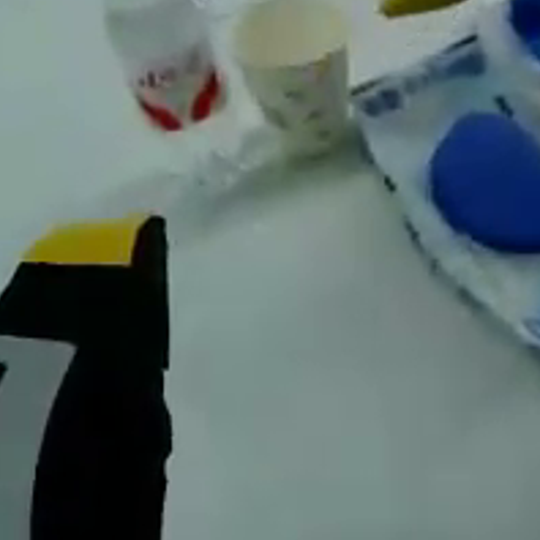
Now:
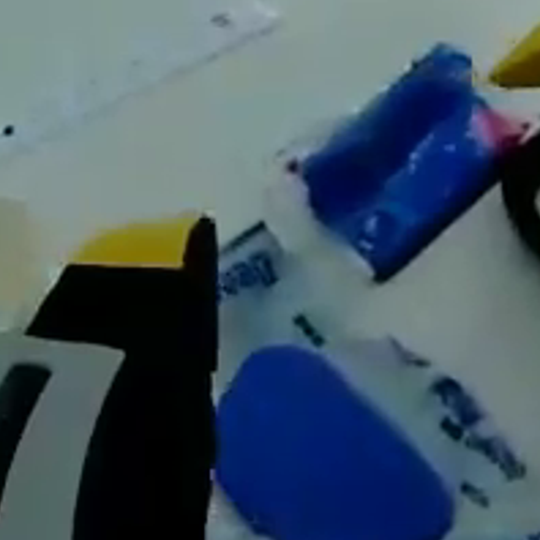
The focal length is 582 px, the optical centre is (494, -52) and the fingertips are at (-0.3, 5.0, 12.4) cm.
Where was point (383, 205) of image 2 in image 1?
out of view
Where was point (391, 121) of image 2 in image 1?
out of view
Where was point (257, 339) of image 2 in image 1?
[467, 108]
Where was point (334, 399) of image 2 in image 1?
[520, 145]
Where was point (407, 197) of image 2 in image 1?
out of view
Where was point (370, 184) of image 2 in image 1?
out of view
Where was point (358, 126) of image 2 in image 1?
out of view
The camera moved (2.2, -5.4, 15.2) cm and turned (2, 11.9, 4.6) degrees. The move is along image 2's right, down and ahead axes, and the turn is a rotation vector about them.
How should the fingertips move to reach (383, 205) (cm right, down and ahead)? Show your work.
Match in image 1: out of view, so can't triangulate
Depth by eye ≈ 27.8 cm
Right of the camera ≈ -5.8 cm
Down from the camera ≈ 13.4 cm
Offset = (right, down, depth) − fingertips = (-5.8, 13.4, 27.8) − (-0.3, 5.0, 12.4) = (-5.5, 8.4, 15.4) cm
Between the fingers? no
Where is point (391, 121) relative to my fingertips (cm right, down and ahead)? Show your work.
Match in image 1: out of view, so can't triangulate
Depth by eye ≈ 30.3 cm
Right of the camera ≈ -5.6 cm
Down from the camera ≈ 9.4 cm
Offset = (right, down, depth) − fingertips = (-5.6, 9.4, 30.3) − (-0.3, 5.0, 12.4) = (-5.3, 4.4, 17.9) cm
Between the fingers? no
